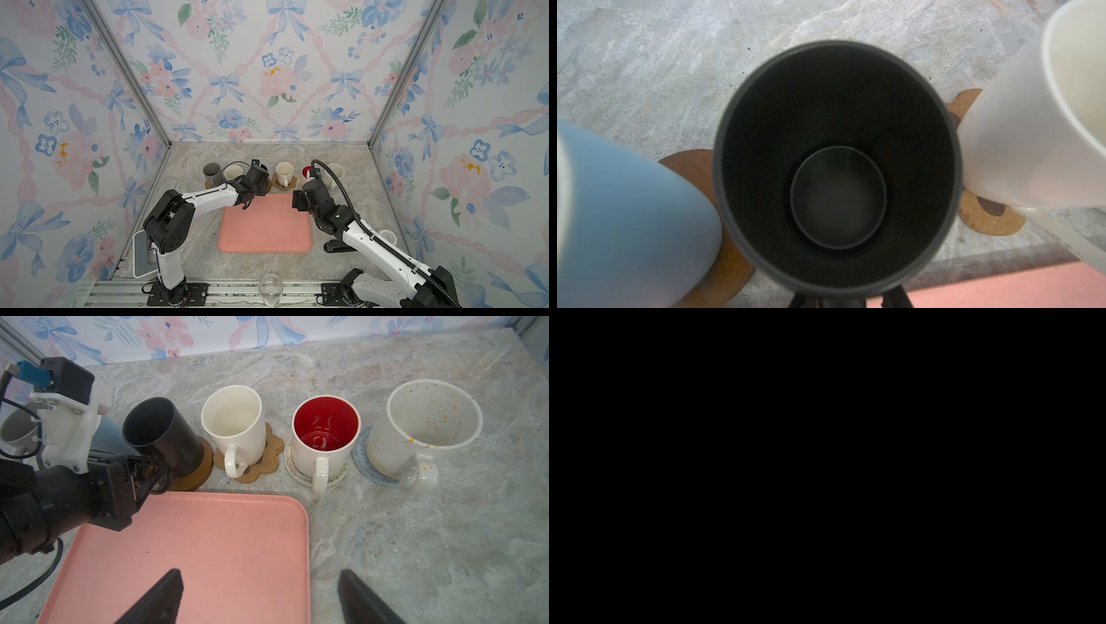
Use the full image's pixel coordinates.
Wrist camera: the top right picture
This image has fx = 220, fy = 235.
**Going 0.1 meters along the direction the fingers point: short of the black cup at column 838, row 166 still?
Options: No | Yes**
No

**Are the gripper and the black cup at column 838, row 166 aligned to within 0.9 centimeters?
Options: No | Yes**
No

